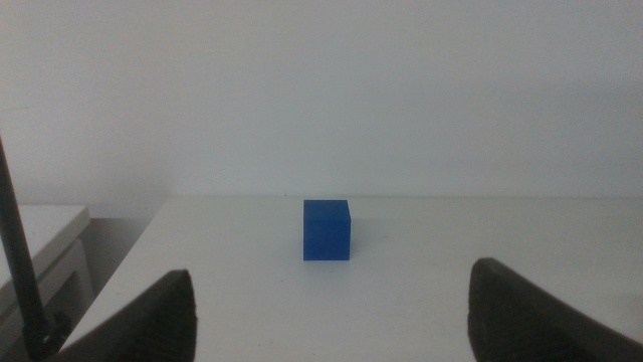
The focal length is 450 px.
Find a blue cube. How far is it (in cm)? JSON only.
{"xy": [327, 214], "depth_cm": 48.5}
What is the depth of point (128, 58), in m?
0.58
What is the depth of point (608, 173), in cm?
63.7
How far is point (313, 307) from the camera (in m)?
0.43
